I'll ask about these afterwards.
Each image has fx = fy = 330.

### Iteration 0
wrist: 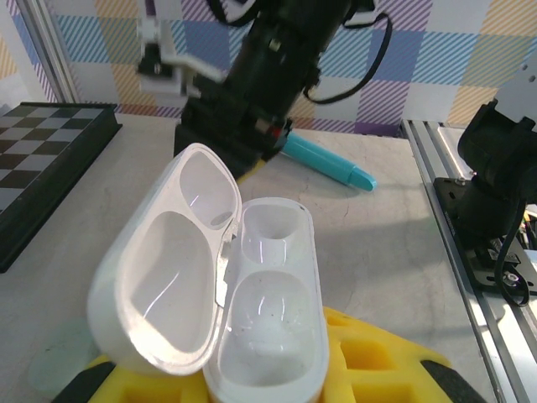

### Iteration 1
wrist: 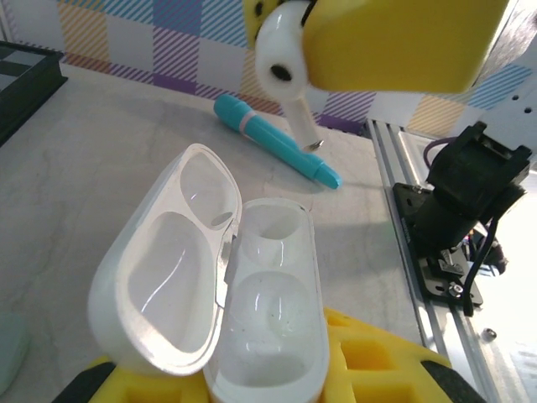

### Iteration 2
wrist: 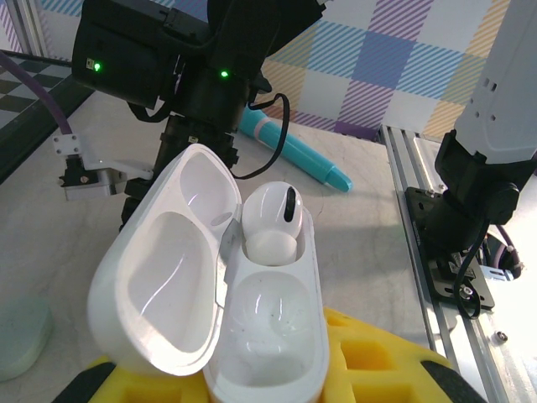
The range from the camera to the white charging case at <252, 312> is 2.5 in.
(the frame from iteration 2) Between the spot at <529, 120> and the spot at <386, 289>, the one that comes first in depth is the spot at <529, 120>.
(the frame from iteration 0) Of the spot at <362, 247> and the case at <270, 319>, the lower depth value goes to the case at <270, 319>.
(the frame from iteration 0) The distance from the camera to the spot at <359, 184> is 18.4 in.
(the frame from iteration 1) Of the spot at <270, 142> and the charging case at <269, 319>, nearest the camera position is the charging case at <269, 319>.
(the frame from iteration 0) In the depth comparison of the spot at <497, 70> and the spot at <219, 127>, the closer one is the spot at <219, 127>.
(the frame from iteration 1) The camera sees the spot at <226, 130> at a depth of 20.7 in.
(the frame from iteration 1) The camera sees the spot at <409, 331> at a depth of 12.8 in.
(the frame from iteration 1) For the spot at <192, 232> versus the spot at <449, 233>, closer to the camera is the spot at <192, 232>.
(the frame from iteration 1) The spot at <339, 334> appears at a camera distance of 2.7 in.
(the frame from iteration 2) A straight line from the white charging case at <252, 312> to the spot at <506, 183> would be 13.9 in long.
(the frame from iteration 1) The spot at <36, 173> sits 14.9 in from the camera.
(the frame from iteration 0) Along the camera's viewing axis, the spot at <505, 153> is 12.1 in out.
